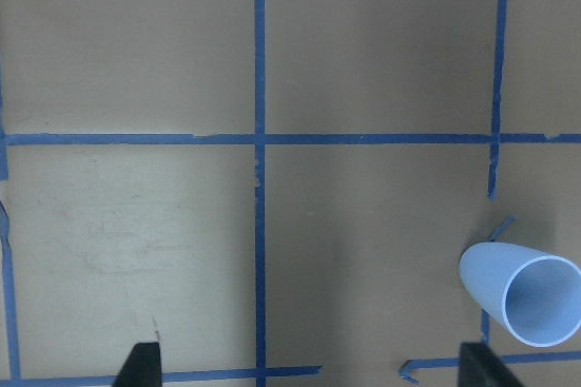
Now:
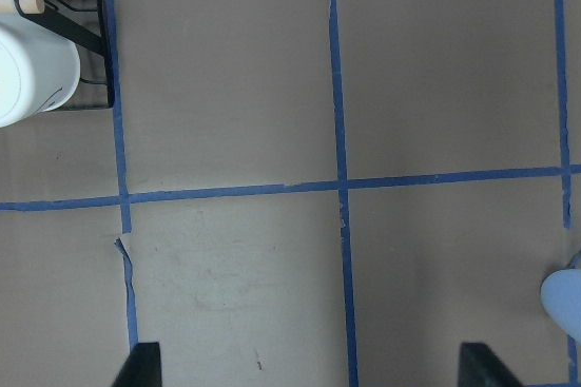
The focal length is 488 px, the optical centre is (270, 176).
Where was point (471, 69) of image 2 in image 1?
[409, 19]
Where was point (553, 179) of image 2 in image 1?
[481, 147]
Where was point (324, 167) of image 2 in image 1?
[239, 117]
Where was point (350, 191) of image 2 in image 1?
[268, 147]
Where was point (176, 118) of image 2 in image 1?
[67, 47]
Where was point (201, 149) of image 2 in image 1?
[97, 86]
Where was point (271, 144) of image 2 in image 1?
[181, 87]
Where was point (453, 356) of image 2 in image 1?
[368, 329]
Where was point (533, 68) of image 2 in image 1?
[473, 24]
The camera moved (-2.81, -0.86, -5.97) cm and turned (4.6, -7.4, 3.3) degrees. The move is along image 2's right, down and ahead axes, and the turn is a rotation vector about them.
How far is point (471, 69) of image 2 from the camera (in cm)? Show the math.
Same point in image 1: (409, 19)
Lens distortion: small
Corrected for the turn = (409, 19) rotated by (-4.6, 7.4, -3.3) degrees = (467, 46)
Disparity in y = 46 − 69 = -23 px
Pixels from centre = 46 − 176 = -130 px
Depth = (focal length × move down − pixels from centre × move ahead) ÷ disparity = (488 × (-0.86) − (-130) × (-5.97)) ÷ (-23) = (-419.68 − 776.1) ÷ (-23) = -1195.78 ÷ (-23) = 52.0 cm
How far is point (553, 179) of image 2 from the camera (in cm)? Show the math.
Same point in image 1: (481, 147)
Lens distortion: small
Corrected for the turn = (481, 147) rotated by (-4.6, 7.4, -3.3) degrees = (559, 171)
Disparity in y = 171 − 179 = -8 px, too small to triangulate
Depth by eye ≈ 52.5 cm
